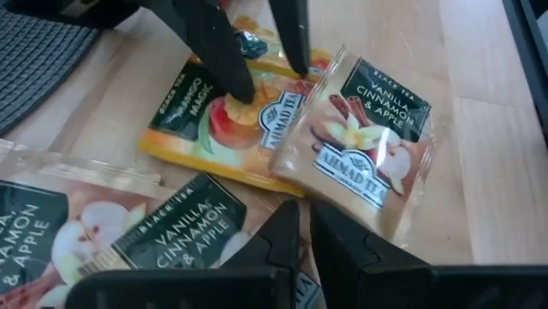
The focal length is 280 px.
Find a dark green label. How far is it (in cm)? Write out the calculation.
Pixel: (396, 110)
Edges: (348, 77), (422, 126)
Apparent size = √((422 - 348)² + (126 - 77)²) = 89 px
Real size ≈ 4.0 cm
Depth = focal length × real size / apparent size = 280 × 4.0 / 89 = 12.6 cm
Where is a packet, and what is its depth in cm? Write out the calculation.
Pixel: (368, 130)
Edges: (306, 109), (424, 177)
Apparent size = √((424 - 306)² + (177 - 109)²) = 136 px
Real size ≈ 5.8 cm
Depth = focal length × real size / apparent size = 280 × 5.8 / 136 = 11.9 cm
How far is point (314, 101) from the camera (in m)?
0.12
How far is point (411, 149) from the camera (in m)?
0.12
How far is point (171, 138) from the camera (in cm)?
11.6
